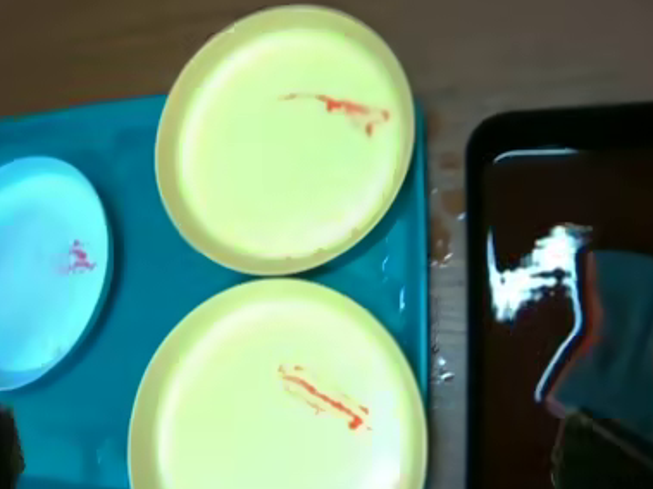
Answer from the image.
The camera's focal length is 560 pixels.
I want to know how far the plates at (276, 414) is from the surface at (636, 28).
32.5 cm.
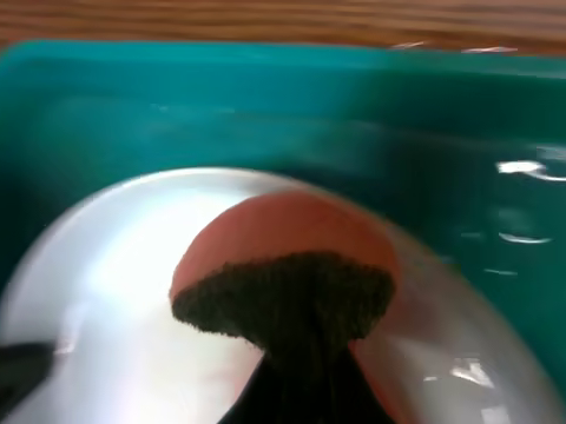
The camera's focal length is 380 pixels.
I want to know how far the surface at (164, 254) is from the surface at (78, 242).
3.1 cm.
